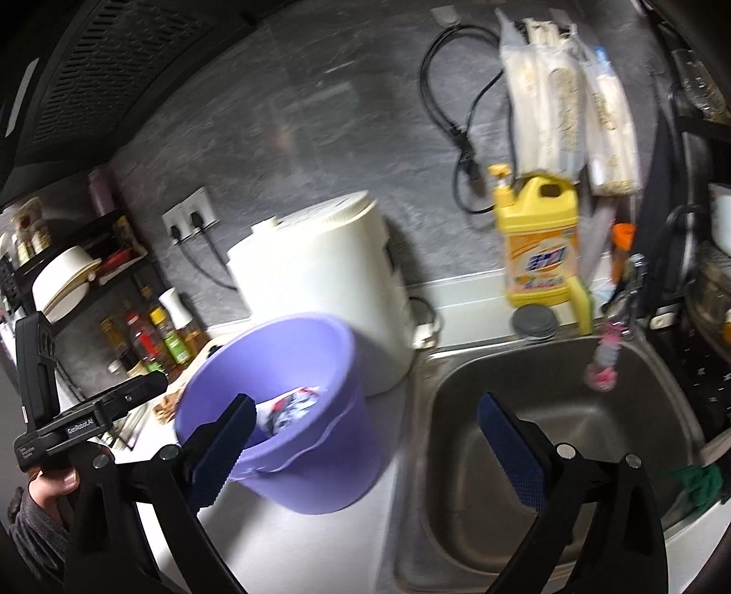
1. What's the 3D distance the spot at pixel (314, 109) to the spot at pixel (427, 382) in millimeters? Roughly is fine.
about 483 millimeters
2. Between the spot at pixel (375, 162) and the spot at pixel (223, 230), how much farther out is the latter in millimeters? Roughly is fine.
about 118 millimeters
3. Which of these two is further from the camera: the spot at pixel (242, 100), the spot at pixel (400, 452)?
the spot at pixel (242, 100)
4. the depth at the spot at pixel (427, 382) in millimeters? Roughly is fine.
about 380 millimeters
